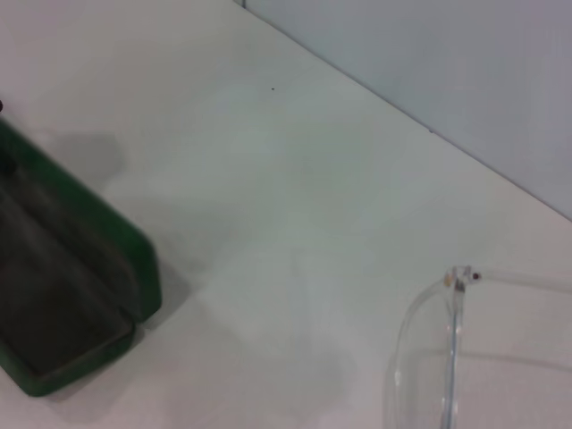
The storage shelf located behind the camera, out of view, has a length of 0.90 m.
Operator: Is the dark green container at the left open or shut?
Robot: Open
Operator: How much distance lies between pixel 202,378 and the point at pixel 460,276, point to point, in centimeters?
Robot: The distance is about 18.2 cm.
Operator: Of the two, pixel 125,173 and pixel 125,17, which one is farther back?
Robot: Pixel 125,17, it's more distant.
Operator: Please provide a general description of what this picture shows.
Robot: The picture shows a pale surface with part of a dark green container at the left, part of a clear transparent object at the lower right, and a pale vertical panel at the upper right.
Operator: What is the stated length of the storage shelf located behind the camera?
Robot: 0.90 m
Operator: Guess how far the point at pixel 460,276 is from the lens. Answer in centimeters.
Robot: Roughly 36.5 cm from the viewpoint.
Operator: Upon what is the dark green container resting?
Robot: The dark green container is resting on a pale, whitish surface.
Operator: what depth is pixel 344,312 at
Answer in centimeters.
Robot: Maybe 33.6 cm.
